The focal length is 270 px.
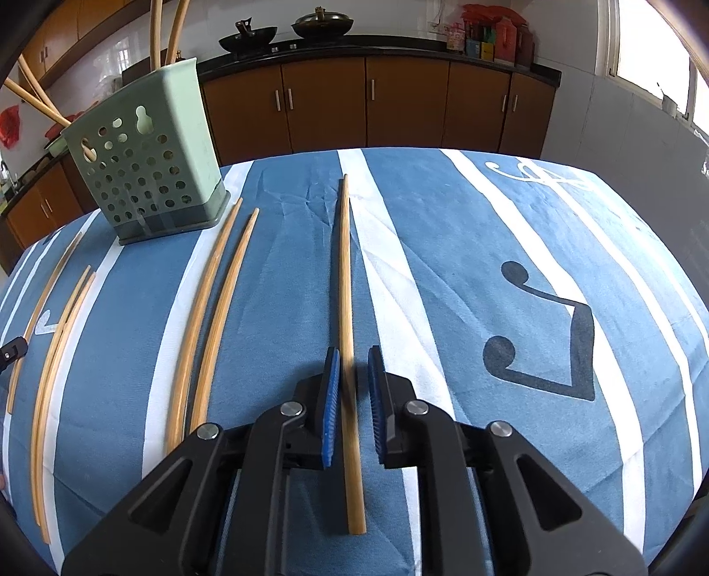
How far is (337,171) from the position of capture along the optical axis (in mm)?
261

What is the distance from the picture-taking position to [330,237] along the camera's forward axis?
192 millimetres

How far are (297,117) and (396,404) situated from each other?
4.390ft

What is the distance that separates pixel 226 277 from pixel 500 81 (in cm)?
159.4

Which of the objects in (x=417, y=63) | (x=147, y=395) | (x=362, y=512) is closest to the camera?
(x=362, y=512)

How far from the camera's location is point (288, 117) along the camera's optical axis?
1.08 metres

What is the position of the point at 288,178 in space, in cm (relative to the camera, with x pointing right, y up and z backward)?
(-6.6, 11.0, -25.5)

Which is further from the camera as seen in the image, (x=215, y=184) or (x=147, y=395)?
(x=215, y=184)

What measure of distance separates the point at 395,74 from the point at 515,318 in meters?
1.31

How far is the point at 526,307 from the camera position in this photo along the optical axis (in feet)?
0.49

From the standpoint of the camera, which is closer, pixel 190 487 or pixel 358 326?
pixel 190 487

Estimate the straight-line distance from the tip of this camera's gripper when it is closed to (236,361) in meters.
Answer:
0.06

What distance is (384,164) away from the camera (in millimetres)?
273

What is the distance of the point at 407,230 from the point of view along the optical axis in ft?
0.65

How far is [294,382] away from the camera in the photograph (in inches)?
4.86

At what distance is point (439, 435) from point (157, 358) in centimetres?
15.5

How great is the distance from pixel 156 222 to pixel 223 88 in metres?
1.17

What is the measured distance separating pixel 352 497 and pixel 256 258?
0.511ft

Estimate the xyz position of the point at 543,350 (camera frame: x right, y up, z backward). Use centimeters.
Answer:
(11.0, -3.6, -12.8)

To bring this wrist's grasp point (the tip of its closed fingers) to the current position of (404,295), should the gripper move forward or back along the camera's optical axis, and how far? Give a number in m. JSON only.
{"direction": "forward", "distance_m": 0.028}

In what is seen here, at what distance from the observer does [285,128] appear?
44.18 inches

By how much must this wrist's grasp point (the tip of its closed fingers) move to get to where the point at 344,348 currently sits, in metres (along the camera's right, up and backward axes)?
(-0.006, 0.007, -0.002)

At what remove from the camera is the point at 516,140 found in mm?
1249

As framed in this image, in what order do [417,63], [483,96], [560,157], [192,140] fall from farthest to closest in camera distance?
[560,157]
[483,96]
[417,63]
[192,140]

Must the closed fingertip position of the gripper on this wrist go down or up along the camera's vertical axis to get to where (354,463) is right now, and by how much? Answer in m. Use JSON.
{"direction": "down", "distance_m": 0.037}

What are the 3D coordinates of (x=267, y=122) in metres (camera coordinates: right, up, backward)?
(-0.411, 0.784, -1.078)
